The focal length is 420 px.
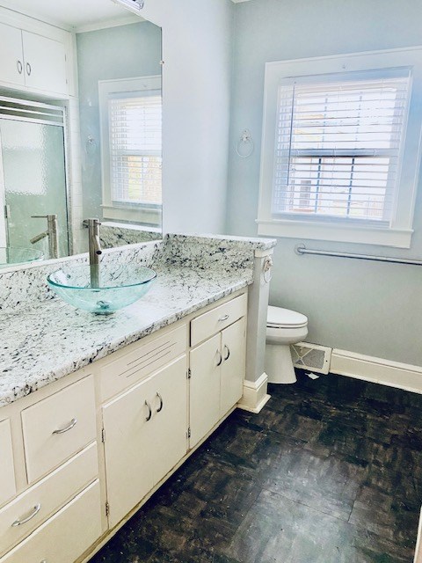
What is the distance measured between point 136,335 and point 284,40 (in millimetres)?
2363

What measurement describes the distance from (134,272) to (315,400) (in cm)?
144

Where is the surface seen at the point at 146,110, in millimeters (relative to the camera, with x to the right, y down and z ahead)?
(-346, -915, 2250)

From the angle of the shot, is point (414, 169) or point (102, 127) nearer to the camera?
point (102, 127)

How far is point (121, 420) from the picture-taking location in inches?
58.4

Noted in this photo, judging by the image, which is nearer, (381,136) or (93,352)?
(93,352)

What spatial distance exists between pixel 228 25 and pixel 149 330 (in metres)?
2.36

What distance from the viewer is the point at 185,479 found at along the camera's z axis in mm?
1916

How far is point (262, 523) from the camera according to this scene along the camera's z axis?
5.54ft

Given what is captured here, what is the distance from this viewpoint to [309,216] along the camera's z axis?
293 cm

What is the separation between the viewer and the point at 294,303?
122 inches

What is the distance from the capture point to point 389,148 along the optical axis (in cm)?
260

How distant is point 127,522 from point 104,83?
191 cm

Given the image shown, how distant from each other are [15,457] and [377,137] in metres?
2.56

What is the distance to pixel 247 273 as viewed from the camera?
2281 mm

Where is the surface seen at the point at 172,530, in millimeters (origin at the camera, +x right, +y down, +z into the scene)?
(-149, 973, 1643)

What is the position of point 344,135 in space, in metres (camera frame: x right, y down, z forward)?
(0.86, -0.94, 2.72)

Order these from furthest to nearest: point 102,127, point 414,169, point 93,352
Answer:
1. point 414,169
2. point 102,127
3. point 93,352

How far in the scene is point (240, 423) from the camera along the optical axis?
2365mm

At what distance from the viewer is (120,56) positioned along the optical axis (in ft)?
6.68

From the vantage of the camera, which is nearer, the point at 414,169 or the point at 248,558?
the point at 248,558

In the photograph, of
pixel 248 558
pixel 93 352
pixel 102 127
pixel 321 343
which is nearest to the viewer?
pixel 93 352

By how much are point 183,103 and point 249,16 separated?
939mm
